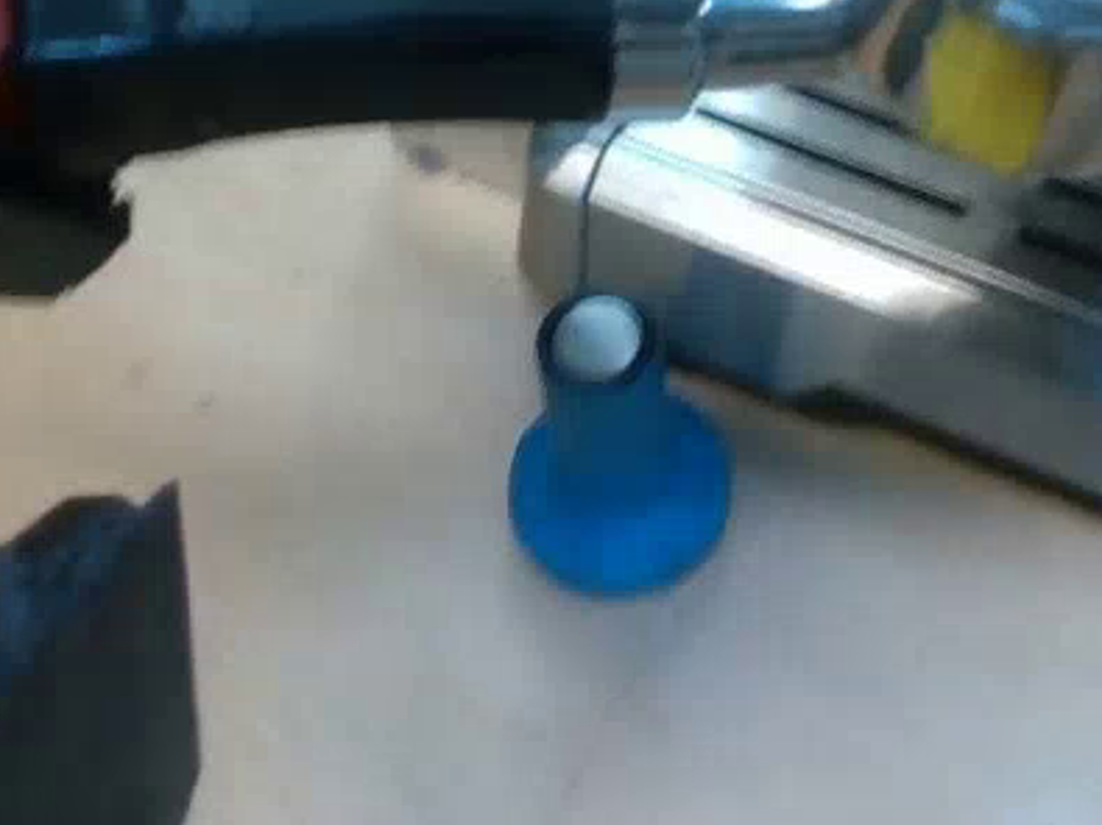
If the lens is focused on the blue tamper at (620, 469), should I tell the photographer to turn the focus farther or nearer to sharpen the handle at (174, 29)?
nearer
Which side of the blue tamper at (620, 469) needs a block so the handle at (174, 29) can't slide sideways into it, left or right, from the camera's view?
left
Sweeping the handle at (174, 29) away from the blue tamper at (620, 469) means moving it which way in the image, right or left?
left
